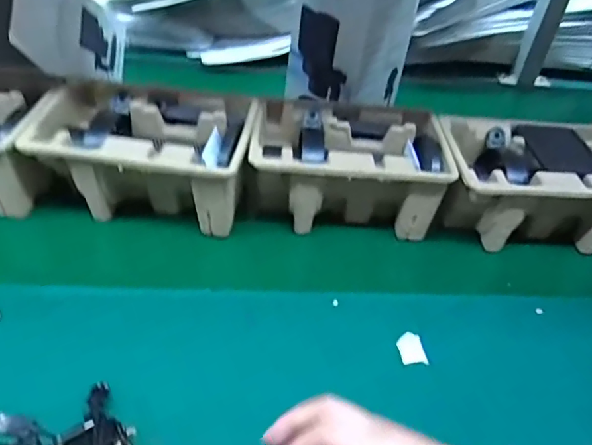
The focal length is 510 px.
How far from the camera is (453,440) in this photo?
58.0cm

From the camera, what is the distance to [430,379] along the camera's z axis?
59.1 cm

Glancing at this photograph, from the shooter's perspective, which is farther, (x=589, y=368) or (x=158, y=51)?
(x=158, y=51)

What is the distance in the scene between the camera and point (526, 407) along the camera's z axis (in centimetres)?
54.9

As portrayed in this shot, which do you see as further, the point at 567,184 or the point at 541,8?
the point at 541,8

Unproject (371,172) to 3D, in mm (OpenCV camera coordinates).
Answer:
(80, -53, 540)

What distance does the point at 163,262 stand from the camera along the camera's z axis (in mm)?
641

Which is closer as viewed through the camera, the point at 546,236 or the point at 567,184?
the point at 567,184

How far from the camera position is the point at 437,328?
1.933 feet

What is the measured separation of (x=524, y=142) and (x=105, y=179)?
0.494 m

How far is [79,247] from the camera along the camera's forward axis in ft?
2.026

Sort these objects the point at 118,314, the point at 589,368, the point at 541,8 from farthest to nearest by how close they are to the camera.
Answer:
the point at 541,8
the point at 118,314
the point at 589,368

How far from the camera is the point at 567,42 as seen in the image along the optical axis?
1.046 m

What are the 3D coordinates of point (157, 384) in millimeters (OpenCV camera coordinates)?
(-154, 181, 585)

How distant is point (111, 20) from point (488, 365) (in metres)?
0.678

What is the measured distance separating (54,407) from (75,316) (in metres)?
0.094

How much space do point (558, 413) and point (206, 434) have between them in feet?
1.237

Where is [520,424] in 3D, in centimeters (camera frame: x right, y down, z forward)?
(23.9, 21.5, 54.6)

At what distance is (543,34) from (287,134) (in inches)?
22.42

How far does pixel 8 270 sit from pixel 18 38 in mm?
266

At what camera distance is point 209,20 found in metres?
0.946

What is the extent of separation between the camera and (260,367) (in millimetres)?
582

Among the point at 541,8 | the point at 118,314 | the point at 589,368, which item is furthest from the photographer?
the point at 541,8
